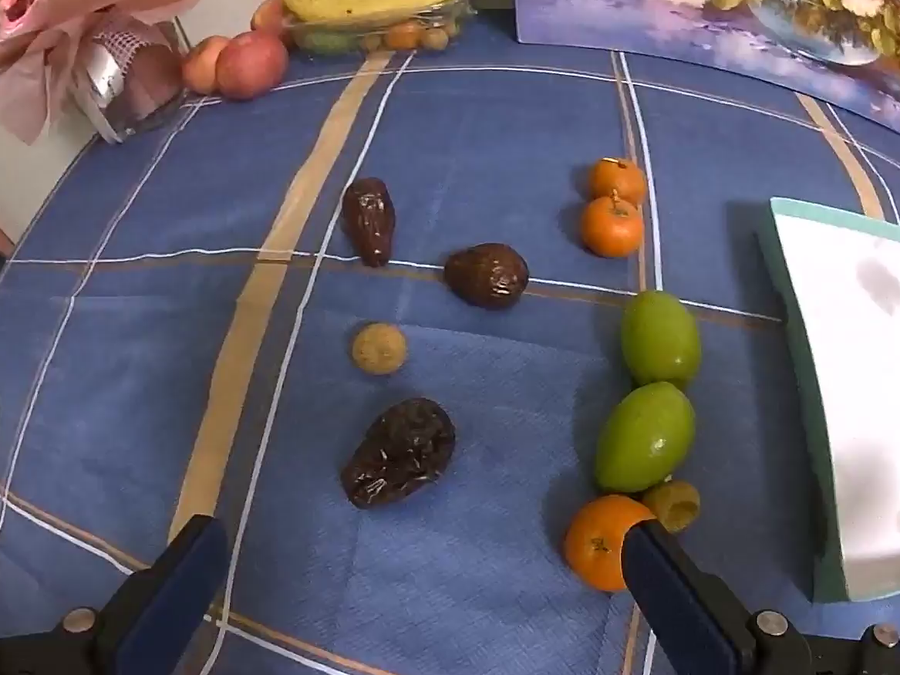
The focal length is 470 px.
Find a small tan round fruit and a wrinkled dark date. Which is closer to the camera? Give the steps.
Small tan round fruit: pixel (381, 350), depth ≈ 22.6 cm
Wrinkled dark date: pixel (406, 448), depth ≈ 19.7 cm
Comparison: 19.7 < 22.6
Closer: wrinkled dark date
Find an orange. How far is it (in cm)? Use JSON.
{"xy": [599, 528], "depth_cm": 16.6}
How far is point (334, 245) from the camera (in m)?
0.28
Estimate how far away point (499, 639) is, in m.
0.18
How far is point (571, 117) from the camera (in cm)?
29.9
